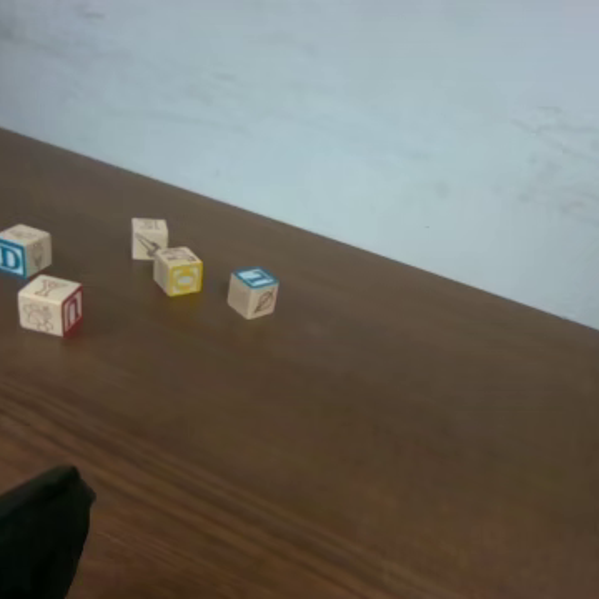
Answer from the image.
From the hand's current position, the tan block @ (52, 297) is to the left.
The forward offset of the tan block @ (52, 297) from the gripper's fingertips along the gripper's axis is 266 mm.
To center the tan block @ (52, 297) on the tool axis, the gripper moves 205 mm to the left and 83 mm down.
